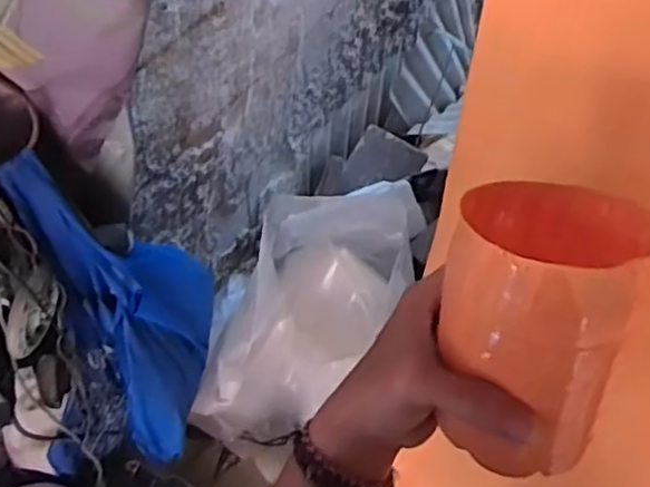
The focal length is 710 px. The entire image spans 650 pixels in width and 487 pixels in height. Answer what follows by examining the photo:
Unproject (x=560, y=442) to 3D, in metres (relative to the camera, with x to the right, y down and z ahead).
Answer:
(0.120, 0.101, 0.384)

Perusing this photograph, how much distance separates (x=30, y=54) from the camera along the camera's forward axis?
607 millimetres

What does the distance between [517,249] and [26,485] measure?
0.856 meters

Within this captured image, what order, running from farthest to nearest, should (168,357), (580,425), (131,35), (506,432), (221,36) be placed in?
(221,36), (168,357), (131,35), (580,425), (506,432)

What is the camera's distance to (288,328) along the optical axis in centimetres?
113.3

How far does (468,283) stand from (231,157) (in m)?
0.999

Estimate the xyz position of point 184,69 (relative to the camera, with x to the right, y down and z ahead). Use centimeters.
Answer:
(-21.2, -26.2, 104.5)

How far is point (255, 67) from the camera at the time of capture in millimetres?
1213

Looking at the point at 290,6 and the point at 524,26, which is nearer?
the point at 524,26

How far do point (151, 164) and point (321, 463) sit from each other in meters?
0.771

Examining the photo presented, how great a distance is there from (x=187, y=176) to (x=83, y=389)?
0.427 m

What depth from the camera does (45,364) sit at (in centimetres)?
82.3

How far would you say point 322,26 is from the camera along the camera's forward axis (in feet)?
4.501

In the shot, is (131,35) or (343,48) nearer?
(131,35)

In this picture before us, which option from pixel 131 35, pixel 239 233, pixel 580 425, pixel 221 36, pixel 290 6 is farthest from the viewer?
pixel 239 233

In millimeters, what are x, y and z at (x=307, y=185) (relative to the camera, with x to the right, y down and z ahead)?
(-42, -134, 1626)

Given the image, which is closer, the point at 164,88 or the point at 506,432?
the point at 506,432

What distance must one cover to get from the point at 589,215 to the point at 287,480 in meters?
0.215

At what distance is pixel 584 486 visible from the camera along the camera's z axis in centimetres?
71.1

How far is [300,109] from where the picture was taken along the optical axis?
1.456m

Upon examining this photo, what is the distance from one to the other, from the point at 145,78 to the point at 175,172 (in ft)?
0.661

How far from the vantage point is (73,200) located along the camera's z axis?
31.09 inches

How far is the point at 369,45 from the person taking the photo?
5.222 feet
